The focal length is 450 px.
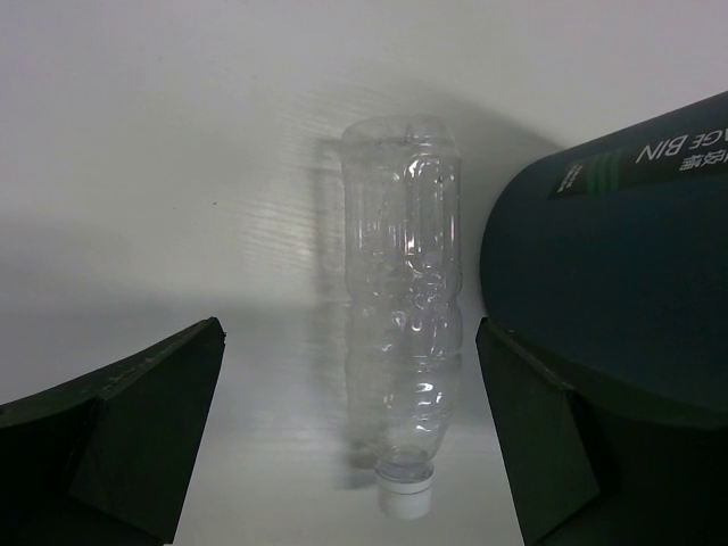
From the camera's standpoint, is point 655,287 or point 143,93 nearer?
point 655,287

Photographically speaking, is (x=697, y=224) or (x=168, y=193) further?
(x=168, y=193)

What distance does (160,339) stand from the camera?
0.746ft

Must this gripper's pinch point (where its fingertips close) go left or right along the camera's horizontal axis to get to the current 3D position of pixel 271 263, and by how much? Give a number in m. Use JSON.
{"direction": "left", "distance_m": 0.047}

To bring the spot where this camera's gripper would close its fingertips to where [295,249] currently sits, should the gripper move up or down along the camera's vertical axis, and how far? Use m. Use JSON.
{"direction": "up", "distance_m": 0.032}

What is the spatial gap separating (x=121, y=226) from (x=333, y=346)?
12.9 centimetres

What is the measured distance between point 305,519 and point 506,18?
0.341 metres

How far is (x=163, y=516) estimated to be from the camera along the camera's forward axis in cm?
10.7

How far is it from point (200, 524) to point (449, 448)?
6.14 inches

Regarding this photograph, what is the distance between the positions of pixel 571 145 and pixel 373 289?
0.647 feet

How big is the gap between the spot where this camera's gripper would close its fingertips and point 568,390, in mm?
79

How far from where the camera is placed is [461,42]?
0.282 meters

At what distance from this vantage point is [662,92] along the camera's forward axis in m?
0.350

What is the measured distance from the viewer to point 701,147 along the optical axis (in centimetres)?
16.9

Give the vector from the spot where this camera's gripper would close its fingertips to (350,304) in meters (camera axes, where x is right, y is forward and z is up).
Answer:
(-0.003, 0.094, 0.002)

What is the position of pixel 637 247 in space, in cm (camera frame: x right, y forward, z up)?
(11.0, 18.1, 1.1)

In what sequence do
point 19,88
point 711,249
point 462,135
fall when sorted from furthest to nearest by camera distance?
point 462,135, point 19,88, point 711,249

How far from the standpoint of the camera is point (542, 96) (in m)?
0.307

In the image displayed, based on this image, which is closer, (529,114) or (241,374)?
(241,374)

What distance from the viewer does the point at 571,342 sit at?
0.740 ft

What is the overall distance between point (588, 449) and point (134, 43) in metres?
0.252

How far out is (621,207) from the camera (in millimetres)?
193

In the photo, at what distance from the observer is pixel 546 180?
257 millimetres

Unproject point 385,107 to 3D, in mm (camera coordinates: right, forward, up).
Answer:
(10, 265, 99)

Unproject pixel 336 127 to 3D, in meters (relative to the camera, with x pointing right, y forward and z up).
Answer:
(-0.018, 0.256, 0.084)

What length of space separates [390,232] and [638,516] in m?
0.168

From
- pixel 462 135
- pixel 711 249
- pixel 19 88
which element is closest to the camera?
pixel 711 249
